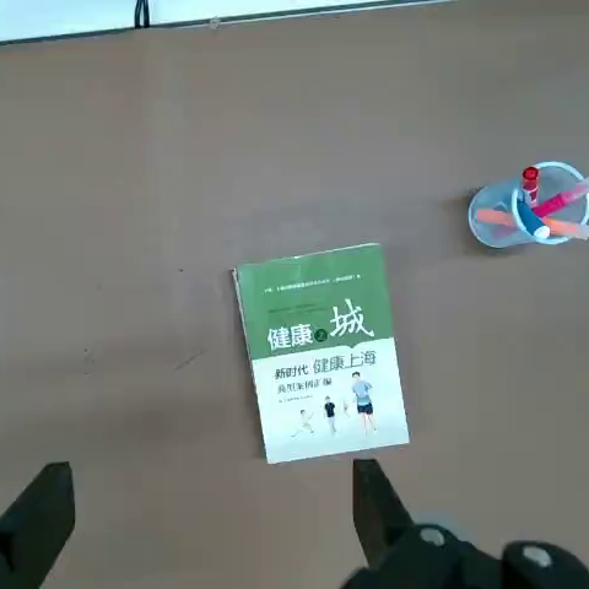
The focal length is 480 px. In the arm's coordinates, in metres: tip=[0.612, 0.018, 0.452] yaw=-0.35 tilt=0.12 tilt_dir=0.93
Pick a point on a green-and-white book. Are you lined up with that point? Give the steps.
Green-and-white book: at (324, 351)
Going straight down, the gripper lands at: (226, 338)
Error right in the image ≈ 0.116 m
Error up in the image ≈ -0.013 m
Image right, in the arm's axes = (cos(yaw), sin(yaw)) = (cos(-0.35), sin(-0.35)) = (0.939, -0.343)
Image up, in the arm's axes = (-sin(yaw), cos(yaw)) = (0.343, 0.939)
Move = error right · image right + error up · image up = 0.116 · (0.939, -0.343) + (-0.013) · (0.343, 0.939) = (0.104, -0.052) m
New position = tip + move = (0.612, 0.018) + (0.104, -0.052) = (0.716, -0.034) m
Distance to move = √(0.104² + (-0.052)²) = 0.116 m
Lined up (within 0.02 m)? 0.116 ≥ 0.02, so no
